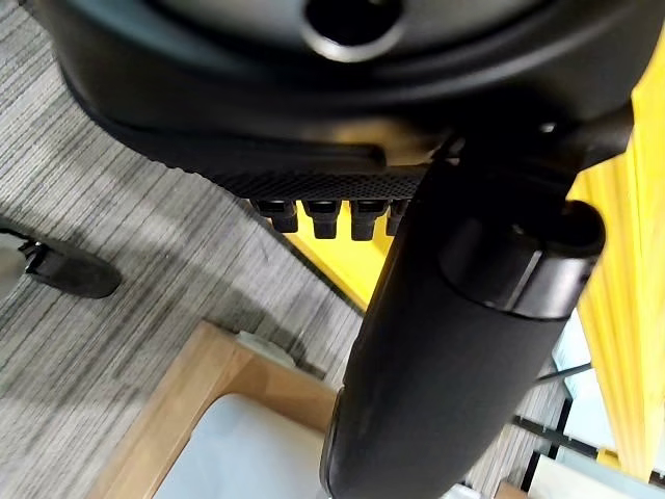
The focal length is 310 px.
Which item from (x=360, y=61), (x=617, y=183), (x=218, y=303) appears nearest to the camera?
(x=360, y=61)

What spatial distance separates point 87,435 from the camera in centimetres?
51.9

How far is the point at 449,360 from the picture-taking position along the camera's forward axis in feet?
0.200

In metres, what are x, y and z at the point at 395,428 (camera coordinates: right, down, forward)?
(0.011, 0.036, 0.071)

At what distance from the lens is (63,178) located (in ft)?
1.514

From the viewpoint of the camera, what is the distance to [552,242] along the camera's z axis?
5.1cm

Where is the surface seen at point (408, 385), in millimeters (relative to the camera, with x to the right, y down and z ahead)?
(13, 24, 65)

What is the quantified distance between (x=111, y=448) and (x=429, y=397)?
69.2 cm

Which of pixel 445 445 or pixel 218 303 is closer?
pixel 445 445

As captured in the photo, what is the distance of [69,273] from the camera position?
454 millimetres

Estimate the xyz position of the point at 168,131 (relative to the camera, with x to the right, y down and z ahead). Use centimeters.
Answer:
(-3.1, -2.4, 5.4)

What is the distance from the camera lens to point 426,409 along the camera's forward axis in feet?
0.220

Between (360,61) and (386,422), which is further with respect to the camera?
(386,422)

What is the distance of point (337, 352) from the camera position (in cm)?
80.6

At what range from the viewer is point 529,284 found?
2.07 inches

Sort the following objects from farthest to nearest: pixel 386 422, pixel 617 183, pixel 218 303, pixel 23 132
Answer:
pixel 218 303 → pixel 23 132 → pixel 617 183 → pixel 386 422

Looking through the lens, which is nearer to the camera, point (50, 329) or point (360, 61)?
point (360, 61)

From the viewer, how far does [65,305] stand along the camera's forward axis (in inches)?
19.01

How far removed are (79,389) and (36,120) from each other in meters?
0.410

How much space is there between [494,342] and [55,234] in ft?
2.021

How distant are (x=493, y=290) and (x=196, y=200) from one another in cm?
60.1

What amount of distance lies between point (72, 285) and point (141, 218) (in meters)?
0.137

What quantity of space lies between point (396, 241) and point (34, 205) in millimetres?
603
